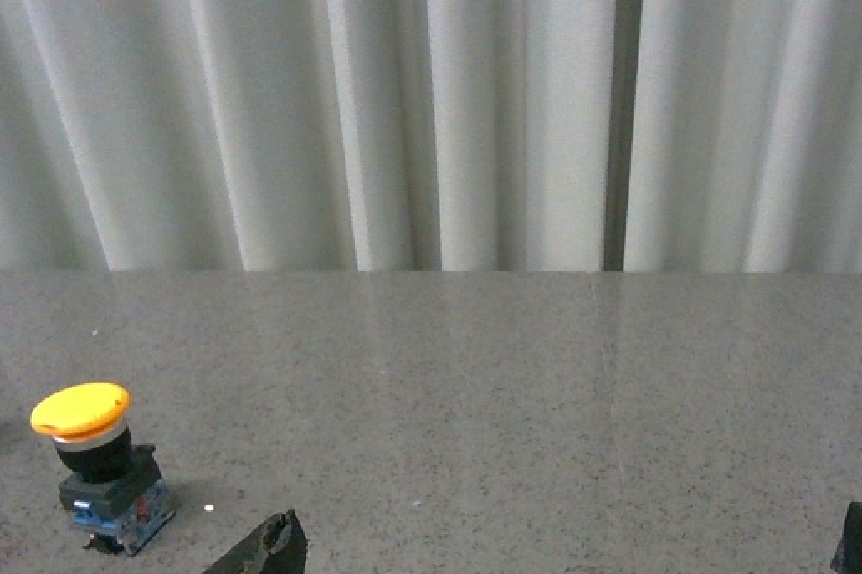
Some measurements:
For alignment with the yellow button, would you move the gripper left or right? Left.
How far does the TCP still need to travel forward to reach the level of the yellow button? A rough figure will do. 0.16 m.
